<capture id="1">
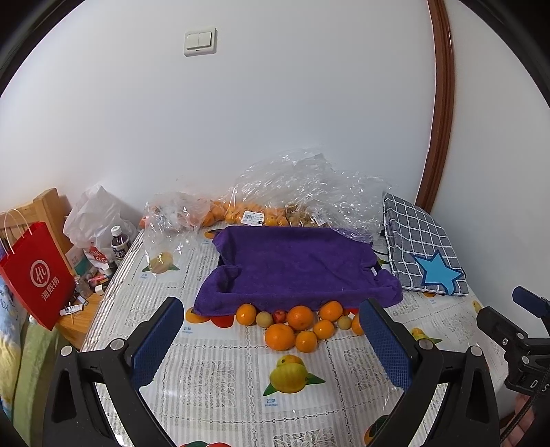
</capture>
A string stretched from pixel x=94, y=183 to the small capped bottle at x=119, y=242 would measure 310 millimetres.
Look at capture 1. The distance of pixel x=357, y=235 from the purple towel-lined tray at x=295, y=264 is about 174 millimetres.
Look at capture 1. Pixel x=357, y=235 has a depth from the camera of 482 millimetres.
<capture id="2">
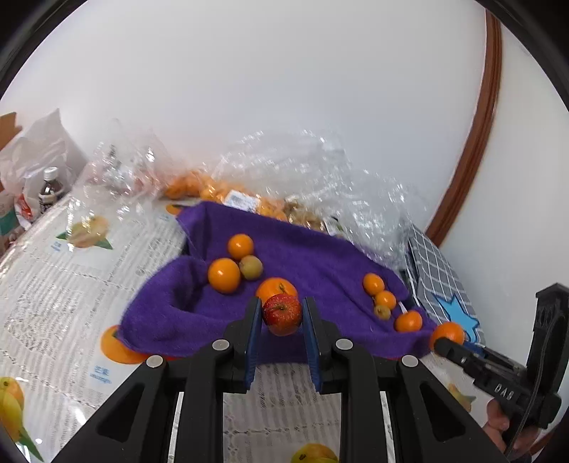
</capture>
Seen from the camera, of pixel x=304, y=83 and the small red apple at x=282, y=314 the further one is pixel x=304, y=83.
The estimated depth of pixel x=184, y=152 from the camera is 409 millimetres.
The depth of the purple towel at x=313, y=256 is 351 millimetres.
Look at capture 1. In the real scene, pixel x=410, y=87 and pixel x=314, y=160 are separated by 453 millimetres, point to point.
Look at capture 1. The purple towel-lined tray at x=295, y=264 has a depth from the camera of 443 millimetres.
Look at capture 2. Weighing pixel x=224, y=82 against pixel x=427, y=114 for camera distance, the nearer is pixel x=224, y=82.
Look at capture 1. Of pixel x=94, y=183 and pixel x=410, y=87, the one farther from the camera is pixel x=94, y=183.
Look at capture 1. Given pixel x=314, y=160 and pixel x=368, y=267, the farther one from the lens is pixel x=314, y=160.
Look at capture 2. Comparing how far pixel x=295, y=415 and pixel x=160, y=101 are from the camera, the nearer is pixel x=295, y=415.
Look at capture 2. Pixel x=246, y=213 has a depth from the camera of 322 millimetres.
